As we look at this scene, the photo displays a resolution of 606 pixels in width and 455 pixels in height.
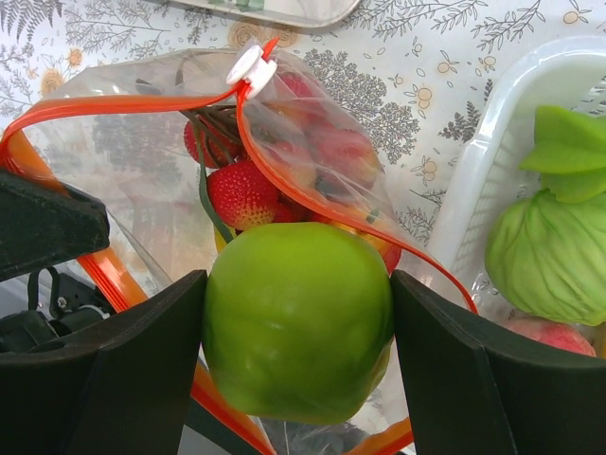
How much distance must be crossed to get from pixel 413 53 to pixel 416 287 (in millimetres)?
254

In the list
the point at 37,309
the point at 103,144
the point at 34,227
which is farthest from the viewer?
the point at 37,309

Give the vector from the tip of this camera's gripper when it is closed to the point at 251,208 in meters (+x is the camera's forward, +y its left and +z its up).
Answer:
(0.041, 0.025, 0.031)

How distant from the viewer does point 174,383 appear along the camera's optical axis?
106mm

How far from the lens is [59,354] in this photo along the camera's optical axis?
0.066 meters

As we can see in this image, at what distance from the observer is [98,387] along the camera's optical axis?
67 millimetres

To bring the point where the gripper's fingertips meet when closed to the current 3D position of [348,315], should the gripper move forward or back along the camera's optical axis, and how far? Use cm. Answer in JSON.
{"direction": "back", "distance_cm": 3.5}

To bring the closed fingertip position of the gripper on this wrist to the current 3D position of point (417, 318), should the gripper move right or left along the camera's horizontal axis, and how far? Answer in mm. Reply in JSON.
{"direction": "right", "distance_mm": 36}

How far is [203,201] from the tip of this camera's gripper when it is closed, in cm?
9.1

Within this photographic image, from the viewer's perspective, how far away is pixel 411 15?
302 mm

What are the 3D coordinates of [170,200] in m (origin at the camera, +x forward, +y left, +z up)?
(0.422, 0.150, 0.035)

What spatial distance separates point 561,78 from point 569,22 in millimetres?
117

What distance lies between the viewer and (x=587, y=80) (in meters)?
0.190

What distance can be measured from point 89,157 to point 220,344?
17.17 inches

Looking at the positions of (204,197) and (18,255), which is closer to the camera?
(18,255)

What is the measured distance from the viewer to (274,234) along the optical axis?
129 mm

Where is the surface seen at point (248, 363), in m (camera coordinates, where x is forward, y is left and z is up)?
(0.112, 0.016, -0.040)

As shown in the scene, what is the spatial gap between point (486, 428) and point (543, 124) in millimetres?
201

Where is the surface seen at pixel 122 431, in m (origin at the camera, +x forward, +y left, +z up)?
(0.077, 0.038, -0.042)

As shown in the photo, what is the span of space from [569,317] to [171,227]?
377mm

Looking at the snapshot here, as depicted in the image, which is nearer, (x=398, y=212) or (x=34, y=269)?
(x=34, y=269)

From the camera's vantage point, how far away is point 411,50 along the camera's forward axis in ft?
1.003

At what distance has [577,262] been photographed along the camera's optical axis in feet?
0.649

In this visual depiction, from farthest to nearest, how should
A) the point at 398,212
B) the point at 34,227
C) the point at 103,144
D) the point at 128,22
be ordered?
the point at 103,144, the point at 128,22, the point at 398,212, the point at 34,227

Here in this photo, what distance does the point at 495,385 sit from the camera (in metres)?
0.066

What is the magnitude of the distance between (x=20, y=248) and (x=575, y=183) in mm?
244

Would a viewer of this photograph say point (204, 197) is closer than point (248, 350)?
No
